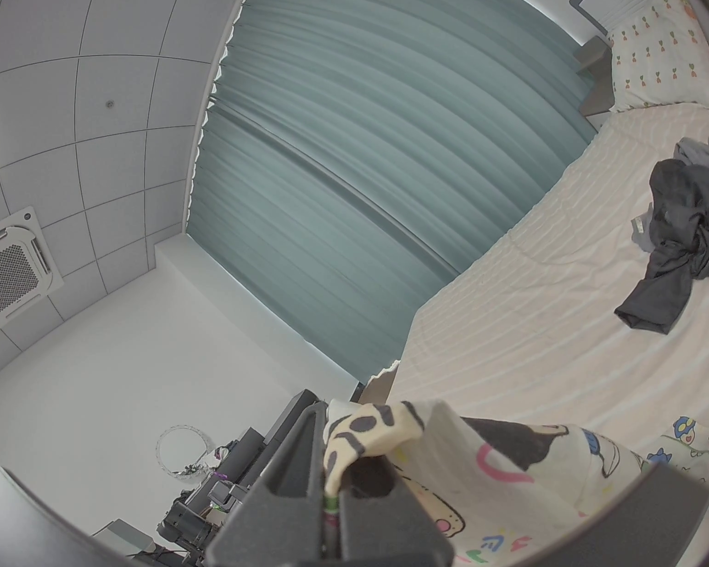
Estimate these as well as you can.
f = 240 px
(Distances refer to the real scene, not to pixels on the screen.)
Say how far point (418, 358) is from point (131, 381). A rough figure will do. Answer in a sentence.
A string stretched from point (418, 358) to point (131, 381) would measure 2.5 meters.
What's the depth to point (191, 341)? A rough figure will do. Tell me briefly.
In camera coordinates, point (191, 341) has a depth of 2.2 meters.
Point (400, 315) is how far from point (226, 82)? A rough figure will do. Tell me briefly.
Going straight from point (226, 82) to point (400, 315) covers 2.5 meters.
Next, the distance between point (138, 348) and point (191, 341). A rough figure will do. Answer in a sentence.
Measured point to point, point (138, 348) and point (191, 341) are 0.6 meters apart.
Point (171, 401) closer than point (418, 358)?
no
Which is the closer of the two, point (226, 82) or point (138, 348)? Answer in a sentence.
Measured from the camera, the closer of point (226, 82) and point (138, 348) is point (226, 82).
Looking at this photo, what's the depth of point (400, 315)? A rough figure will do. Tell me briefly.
Judging by eye, point (400, 315) is 2.0 meters from the camera.
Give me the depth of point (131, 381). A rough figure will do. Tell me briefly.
Measured from the camera, point (131, 381) is 1.6 meters away.
